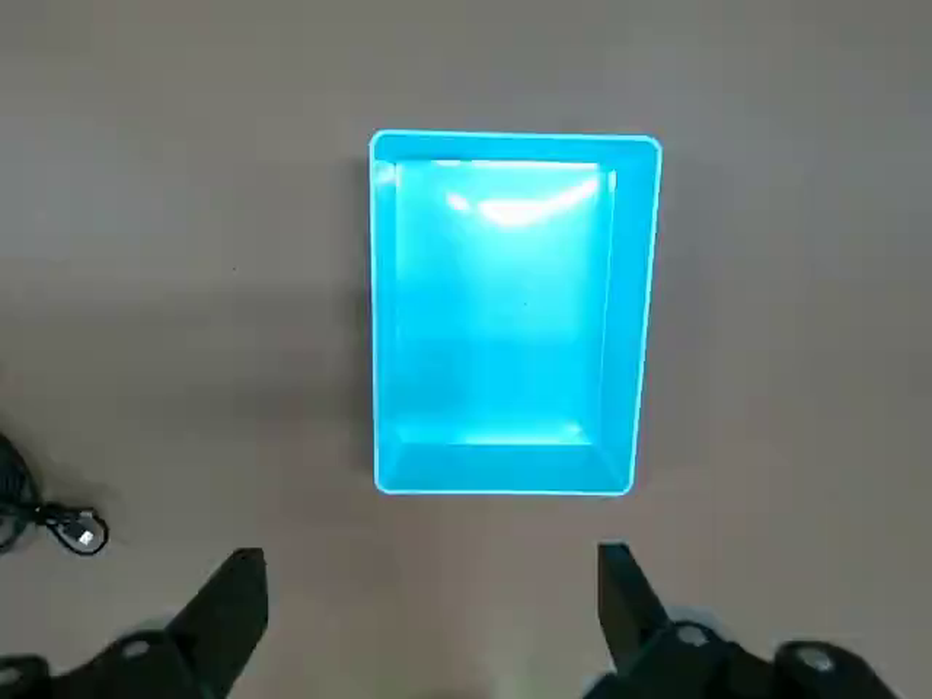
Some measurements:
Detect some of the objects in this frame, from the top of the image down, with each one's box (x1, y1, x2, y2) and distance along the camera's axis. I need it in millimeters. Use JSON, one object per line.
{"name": "blue plastic tray", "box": [370, 131, 661, 495], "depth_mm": 580}
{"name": "black cable", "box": [0, 434, 109, 556], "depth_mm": 629}

